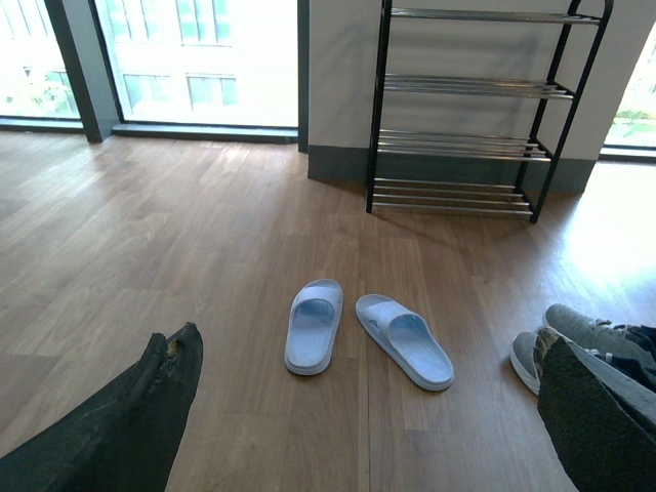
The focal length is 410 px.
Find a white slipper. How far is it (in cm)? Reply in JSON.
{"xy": [397, 328], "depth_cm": 75.2}
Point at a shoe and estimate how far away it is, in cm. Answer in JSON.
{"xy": [600, 332], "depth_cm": 63.2}
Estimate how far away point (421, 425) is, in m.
0.62
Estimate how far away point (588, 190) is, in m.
1.28
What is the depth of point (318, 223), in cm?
111.6
